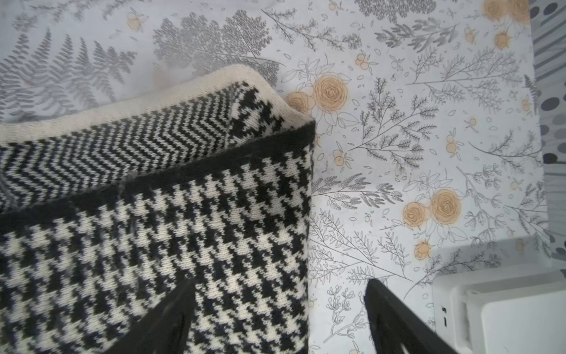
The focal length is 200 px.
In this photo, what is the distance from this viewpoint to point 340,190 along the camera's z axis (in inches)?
8.63

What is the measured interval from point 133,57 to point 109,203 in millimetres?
137

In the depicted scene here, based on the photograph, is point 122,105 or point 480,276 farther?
point 480,276

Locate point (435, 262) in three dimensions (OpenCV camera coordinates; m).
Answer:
(0.179, 0.091, 0.228)

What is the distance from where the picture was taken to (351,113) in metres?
0.224

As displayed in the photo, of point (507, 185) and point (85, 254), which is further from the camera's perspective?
point (507, 185)

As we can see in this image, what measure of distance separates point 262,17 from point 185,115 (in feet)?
0.428

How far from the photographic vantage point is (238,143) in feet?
0.559

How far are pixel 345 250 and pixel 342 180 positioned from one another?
0.233 ft

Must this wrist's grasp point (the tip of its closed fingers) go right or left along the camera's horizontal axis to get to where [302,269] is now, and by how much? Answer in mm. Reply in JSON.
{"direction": "right", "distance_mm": 19}

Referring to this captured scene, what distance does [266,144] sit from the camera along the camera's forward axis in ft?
0.512

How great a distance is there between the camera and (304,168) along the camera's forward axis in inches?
6.52

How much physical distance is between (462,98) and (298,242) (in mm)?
258

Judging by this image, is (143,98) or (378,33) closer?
(143,98)

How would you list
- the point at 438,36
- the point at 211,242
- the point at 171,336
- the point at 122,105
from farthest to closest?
the point at 438,36 → the point at 122,105 → the point at 211,242 → the point at 171,336

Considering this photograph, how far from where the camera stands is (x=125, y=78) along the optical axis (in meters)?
0.199

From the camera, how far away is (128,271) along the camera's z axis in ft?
0.567

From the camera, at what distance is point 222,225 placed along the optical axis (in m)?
0.168

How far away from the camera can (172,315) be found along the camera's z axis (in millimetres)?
76

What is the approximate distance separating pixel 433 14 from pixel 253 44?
0.730ft

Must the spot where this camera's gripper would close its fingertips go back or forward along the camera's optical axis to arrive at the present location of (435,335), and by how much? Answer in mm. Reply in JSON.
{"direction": "back", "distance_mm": 32}

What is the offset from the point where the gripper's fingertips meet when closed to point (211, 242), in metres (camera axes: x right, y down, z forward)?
(-0.059, 0.001, 0.074)

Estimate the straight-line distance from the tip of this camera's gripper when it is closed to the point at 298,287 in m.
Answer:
0.094

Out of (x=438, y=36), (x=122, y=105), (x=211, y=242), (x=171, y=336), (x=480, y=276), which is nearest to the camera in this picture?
(x=171, y=336)

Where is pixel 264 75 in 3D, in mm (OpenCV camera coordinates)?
(-17, -103, 215)

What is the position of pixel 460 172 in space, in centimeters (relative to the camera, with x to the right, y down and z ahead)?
(21.5, -0.5, 23.6)

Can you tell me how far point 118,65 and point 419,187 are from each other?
1.131ft
